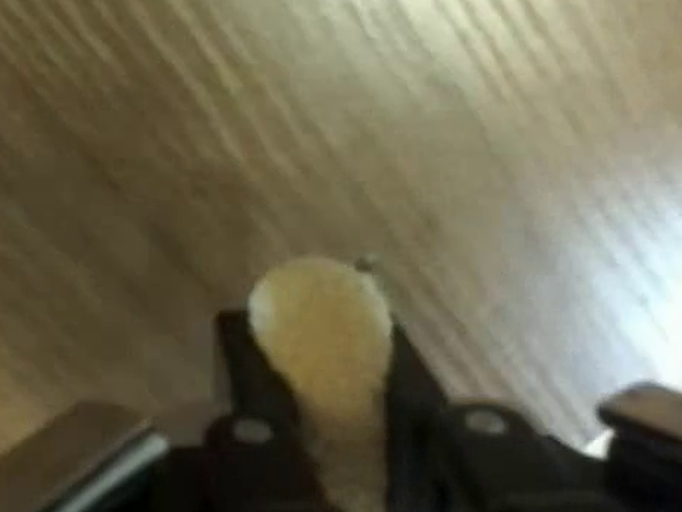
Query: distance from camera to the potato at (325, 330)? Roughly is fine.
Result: 15 cm.
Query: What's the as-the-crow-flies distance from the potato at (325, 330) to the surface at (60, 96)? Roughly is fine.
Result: 5 cm.
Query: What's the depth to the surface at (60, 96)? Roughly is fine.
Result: 16 cm.
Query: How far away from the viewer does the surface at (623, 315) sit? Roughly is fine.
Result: 22 cm.
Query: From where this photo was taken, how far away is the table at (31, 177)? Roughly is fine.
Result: 16 cm.
